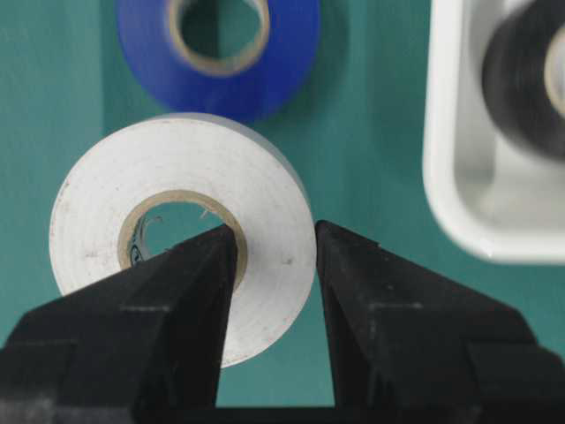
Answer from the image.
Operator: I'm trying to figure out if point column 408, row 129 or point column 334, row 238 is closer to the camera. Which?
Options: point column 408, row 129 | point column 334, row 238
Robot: point column 334, row 238
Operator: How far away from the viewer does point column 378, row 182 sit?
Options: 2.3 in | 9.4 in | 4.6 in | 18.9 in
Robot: 9.4 in
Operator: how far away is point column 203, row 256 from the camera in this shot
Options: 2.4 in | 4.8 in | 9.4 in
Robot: 4.8 in
